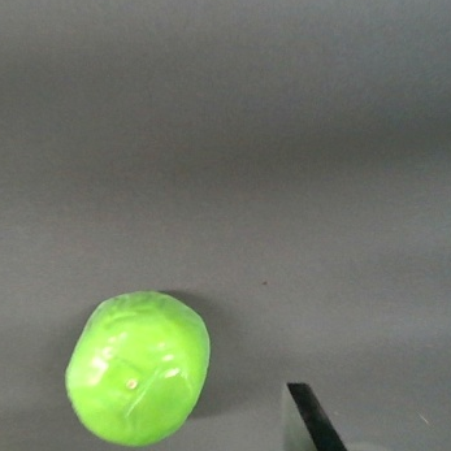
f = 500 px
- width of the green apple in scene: 6.2 cm
